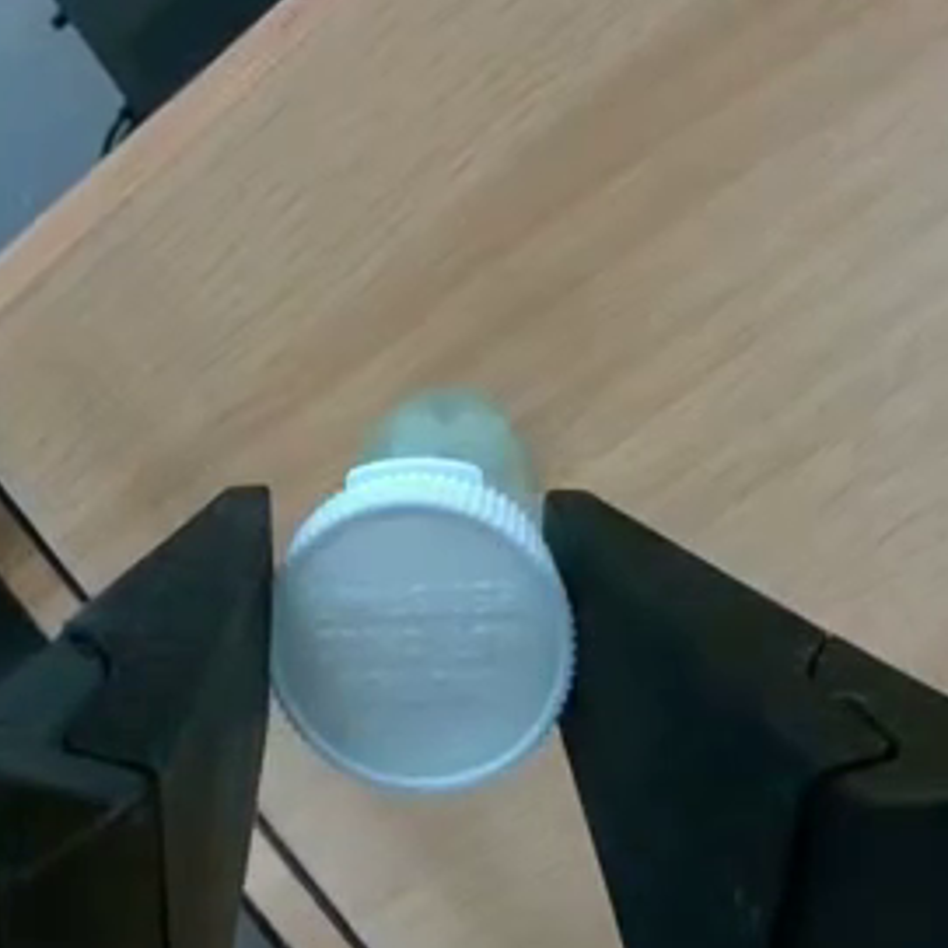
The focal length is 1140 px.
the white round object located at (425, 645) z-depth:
9 centimetres
